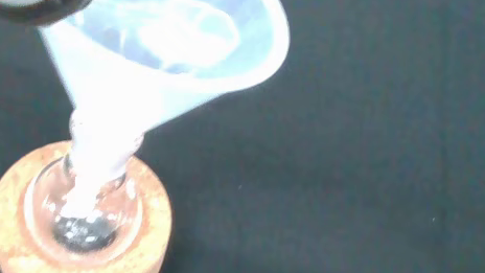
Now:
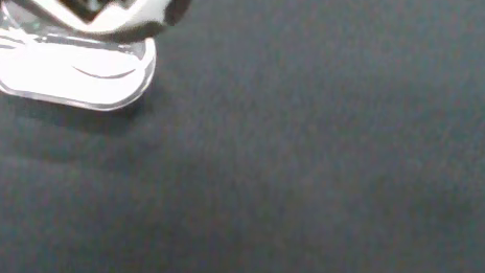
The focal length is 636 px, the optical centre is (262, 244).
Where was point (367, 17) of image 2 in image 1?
[338, 27]
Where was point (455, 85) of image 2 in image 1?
[384, 73]
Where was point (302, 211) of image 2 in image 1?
[319, 135]
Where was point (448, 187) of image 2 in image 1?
[384, 127]
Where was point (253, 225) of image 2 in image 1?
[296, 140]
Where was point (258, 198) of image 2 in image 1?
[297, 126]
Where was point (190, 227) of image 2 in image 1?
[267, 139]
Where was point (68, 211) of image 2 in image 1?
[204, 127]
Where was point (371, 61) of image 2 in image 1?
[342, 54]
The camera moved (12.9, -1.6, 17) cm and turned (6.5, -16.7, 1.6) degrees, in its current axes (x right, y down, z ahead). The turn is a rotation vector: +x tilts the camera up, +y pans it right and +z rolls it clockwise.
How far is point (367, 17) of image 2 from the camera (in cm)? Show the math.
In image 1: (338, 27)
Lens distortion: small
Without the rotation = (338, 27) rotated by (-6.5, 16.7, -1.6) degrees = (527, 87)
Shift in x = 527 - 367 = 160 px
Pixels from centre = 527 - 262 = 265 px
Depth = (focal length * move right - pixels from centre * move ahead) / shift = (636 * 12.9 - 265 * 17) / 160 = (8204.4 - 4505) / 160 = 3699.4 / 160 = 23.1 cm
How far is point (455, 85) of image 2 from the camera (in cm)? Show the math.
In image 1: (384, 73)
Lens distortion: small
Without the rotation = (384, 73) rotated by (-6.5, 16.7, -1.6) degrees = (583, 129)
Shift in x = 583 - 455 = 128 px
Pixels from centre = 583 - 262 = 321 px
Depth = (focal length * move right - pixels from centre * move ahead) / shift = (636 * 12.9 - 321 * 17) / 128 = (8204.4 - 5457) / 128 = 2747.4 / 128 = 21.5 cm
